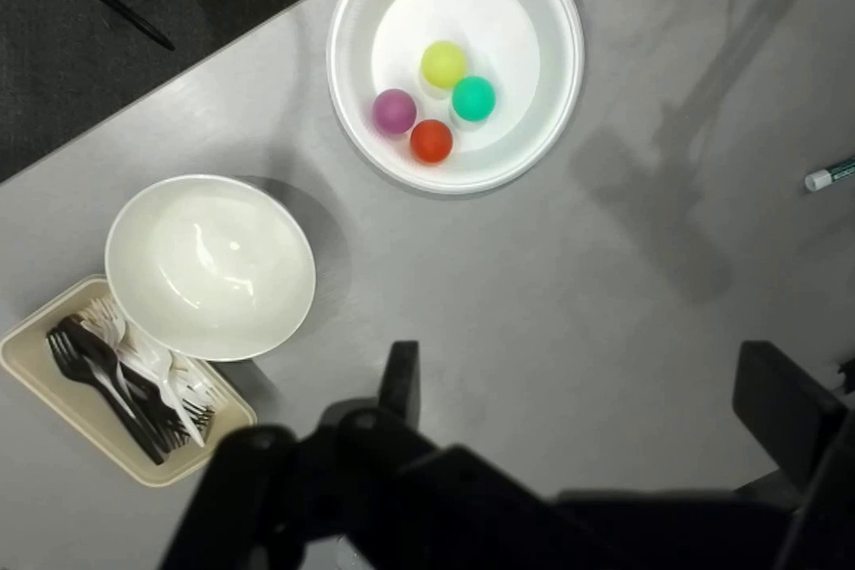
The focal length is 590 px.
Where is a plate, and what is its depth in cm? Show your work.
Location: (507, 147)
Endpoints: (331, 95), (578, 95)
Size in pixels = 578 - 331 = 247 px
Actual size ≈ 22.2 cm
Depth = focal length × actual size / size in pixels = 590 × 22.2 / 247 = 53.0 cm
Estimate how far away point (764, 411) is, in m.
0.14
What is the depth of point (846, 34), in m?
0.56
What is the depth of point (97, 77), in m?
1.19
